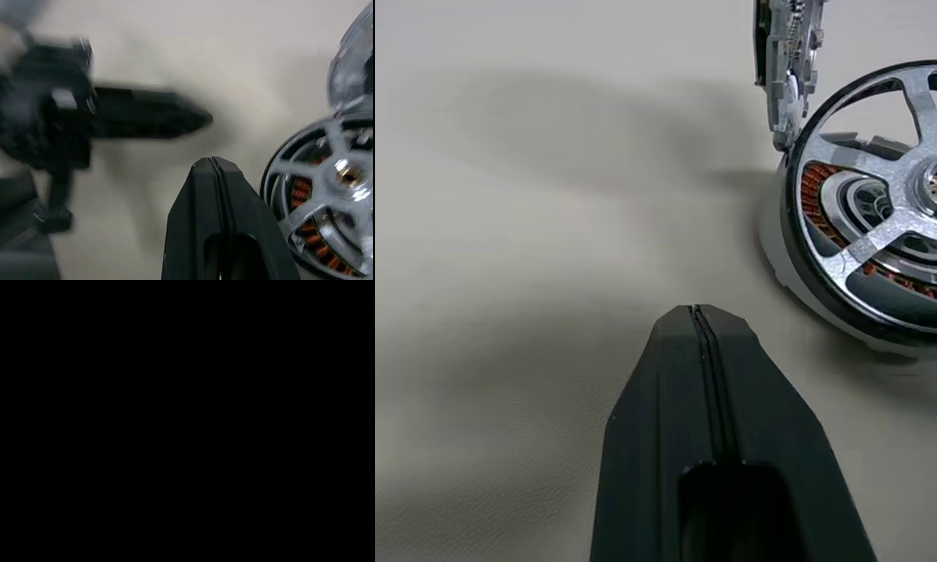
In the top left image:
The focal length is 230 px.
Question: Check whether the distance from the camera to the spot at (55, 112) exceeds 21 centimeters.
Answer: no

Question: what is the distance from camera to the spot at (173, 95) minus the distance to the spot at (8, 127)
Use cm. Digits only.
Answer: 3.4

Question: Find the distance between the spot at (173, 95) and the spot at (62, 104). Use cm. Digits only.
Answer: 6.2

Question: Estimate the camera's range to the rotor at (327, 192). Use cm. Digits only.
Answer: 10.4

Question: camera to the spot at (347, 35) distance pls
Use cm. Digits only.
Answer: 11.3

Question: Which is farther out, the spot at (62, 104) or the spot at (201, 165)?
Answer: spot at (62, 104)

Question: depth of the spot at (334, 137)
Use cm. Digits only.
Answer: 11.3

